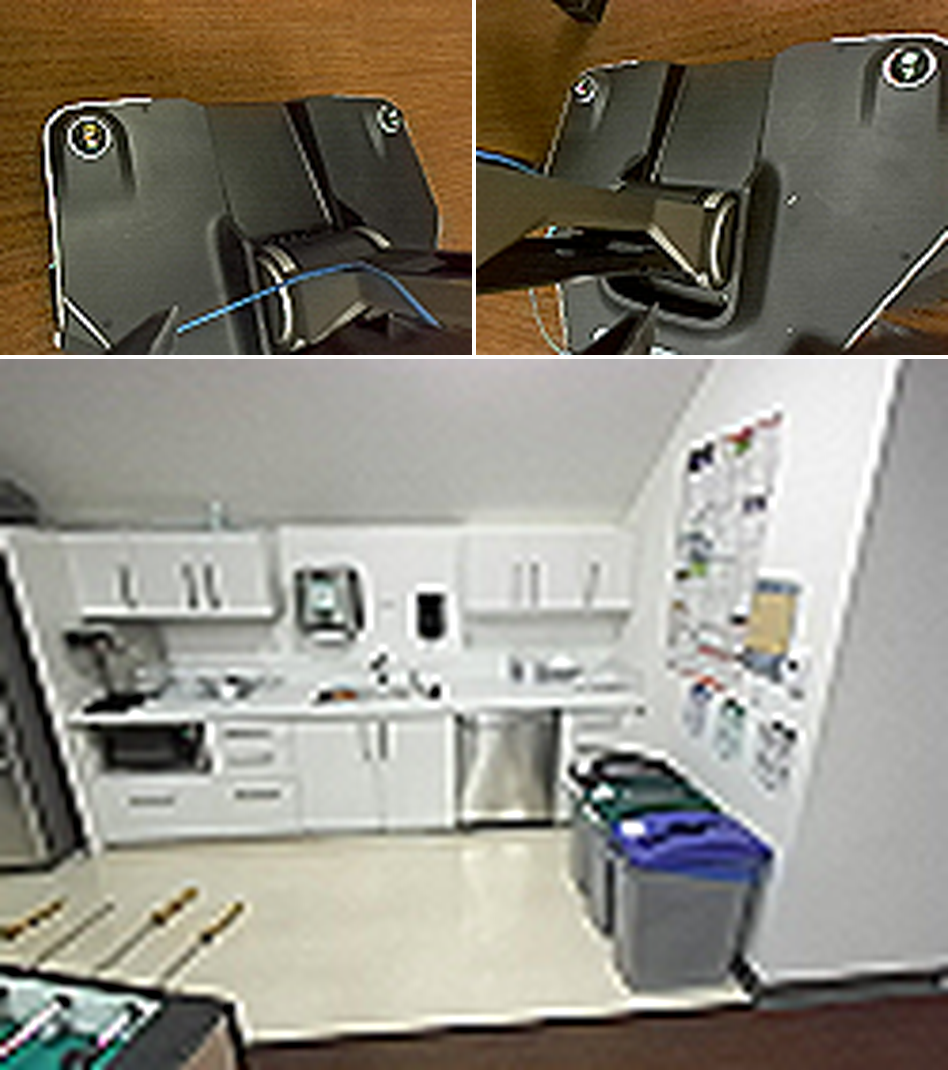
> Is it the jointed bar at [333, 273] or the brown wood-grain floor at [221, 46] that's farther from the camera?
the brown wood-grain floor
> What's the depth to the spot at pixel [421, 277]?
286 mm
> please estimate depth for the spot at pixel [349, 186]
582 mm
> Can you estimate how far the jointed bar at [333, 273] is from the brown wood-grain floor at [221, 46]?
510 mm
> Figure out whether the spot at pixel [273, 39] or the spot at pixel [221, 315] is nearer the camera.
the spot at pixel [221, 315]
